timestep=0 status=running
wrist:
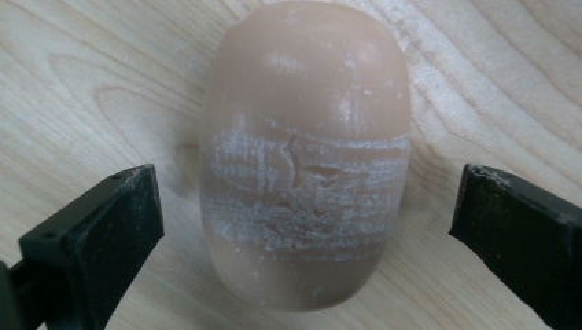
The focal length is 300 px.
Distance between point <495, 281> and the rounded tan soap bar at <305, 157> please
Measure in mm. ~104 mm.
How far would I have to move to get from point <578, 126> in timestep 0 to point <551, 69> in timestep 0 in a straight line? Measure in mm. ~23 mm.
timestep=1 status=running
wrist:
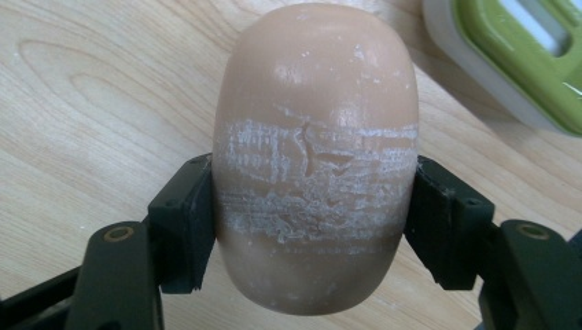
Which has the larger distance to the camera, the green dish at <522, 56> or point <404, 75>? The green dish at <522, 56>.
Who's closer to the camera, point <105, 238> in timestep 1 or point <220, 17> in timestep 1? Point <105, 238> in timestep 1.
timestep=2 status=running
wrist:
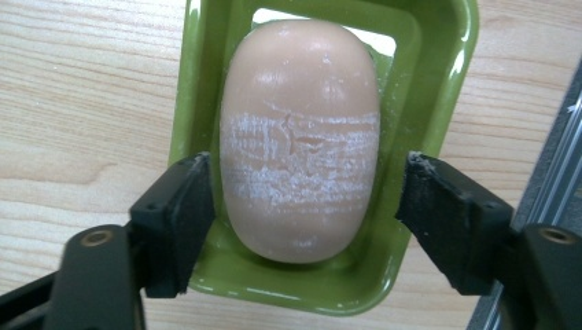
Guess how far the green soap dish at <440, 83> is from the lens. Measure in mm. ~97 mm.
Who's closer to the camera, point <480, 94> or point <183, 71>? Point <183, 71>.
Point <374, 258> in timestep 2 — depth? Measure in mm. ~122 mm.
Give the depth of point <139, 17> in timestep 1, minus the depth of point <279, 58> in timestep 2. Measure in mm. 48 mm.
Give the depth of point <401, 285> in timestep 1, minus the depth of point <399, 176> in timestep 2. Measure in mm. 69 mm.
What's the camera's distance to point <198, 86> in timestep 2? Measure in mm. ~96 mm.
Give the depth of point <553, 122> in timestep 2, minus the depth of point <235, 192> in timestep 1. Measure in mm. 56 mm.
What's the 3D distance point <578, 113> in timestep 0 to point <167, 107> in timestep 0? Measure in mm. ~132 mm.
